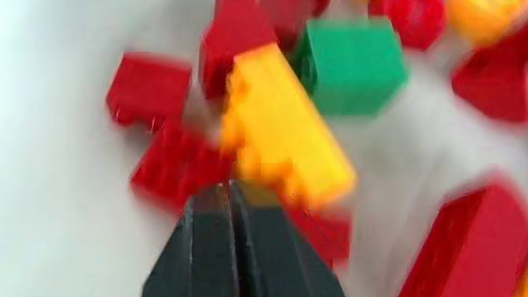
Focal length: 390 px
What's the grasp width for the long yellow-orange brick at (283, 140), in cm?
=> 3 centimetres
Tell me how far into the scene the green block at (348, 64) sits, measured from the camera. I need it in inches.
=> 6 inches
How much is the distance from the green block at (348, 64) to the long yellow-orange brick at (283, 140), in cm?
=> 4 centimetres
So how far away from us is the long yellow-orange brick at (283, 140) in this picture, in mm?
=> 120 millimetres
